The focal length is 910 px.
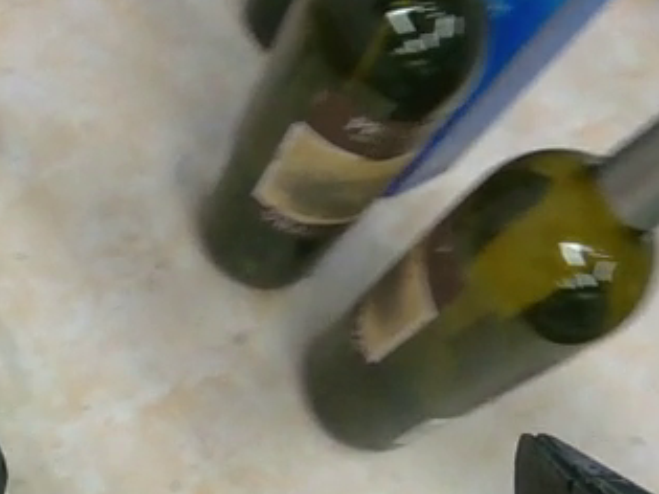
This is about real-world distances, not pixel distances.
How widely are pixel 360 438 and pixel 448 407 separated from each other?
74mm

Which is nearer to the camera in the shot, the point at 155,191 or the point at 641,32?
the point at 155,191

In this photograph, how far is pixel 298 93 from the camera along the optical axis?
1.178 ft

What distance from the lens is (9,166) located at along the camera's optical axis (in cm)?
46.9

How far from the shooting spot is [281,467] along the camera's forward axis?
452mm

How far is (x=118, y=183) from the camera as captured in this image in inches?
19.23

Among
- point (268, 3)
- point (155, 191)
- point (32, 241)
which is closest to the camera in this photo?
point (32, 241)

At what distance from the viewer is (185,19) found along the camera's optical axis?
0.553 meters

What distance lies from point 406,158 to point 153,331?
0.165m

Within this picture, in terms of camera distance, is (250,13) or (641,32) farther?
(641,32)

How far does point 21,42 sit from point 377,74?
258 mm

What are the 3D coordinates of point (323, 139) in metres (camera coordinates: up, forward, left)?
(0.042, 0.365, 0.004)

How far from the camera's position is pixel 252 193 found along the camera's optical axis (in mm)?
419

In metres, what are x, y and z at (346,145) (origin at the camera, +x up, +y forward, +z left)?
(0.039, 0.364, -0.005)

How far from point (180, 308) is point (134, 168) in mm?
85

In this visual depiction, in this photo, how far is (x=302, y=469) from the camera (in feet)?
1.496

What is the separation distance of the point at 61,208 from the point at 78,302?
2.12 inches

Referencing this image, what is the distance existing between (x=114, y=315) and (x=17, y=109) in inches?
5.00

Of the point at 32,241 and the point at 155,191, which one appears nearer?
the point at 32,241

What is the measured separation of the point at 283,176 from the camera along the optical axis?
39.4cm

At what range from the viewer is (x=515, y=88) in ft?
1.610

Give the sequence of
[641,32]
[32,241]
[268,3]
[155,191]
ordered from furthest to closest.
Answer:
[641,32] → [268,3] → [155,191] → [32,241]

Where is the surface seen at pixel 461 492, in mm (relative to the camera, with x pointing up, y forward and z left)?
(-133, 484, -70)
